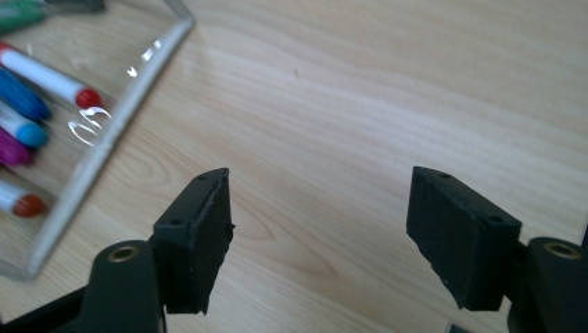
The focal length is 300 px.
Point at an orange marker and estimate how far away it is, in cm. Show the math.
Pixel: (21, 204)
Edges: (14, 214), (24, 191)
Size in pixels = sqrt((24 - 14)**2 + (214 - 191)**2) = 25 px
Actual size ~ 1.5 cm
Depth = focal length * actual size / size in pixels = 300 * 1.5 / 25 = 18.0 cm
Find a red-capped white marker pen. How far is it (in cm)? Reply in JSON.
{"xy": [54, 81], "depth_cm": 20.7}
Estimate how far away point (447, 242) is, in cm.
8.1
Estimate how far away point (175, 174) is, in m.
0.192
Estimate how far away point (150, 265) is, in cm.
6.2
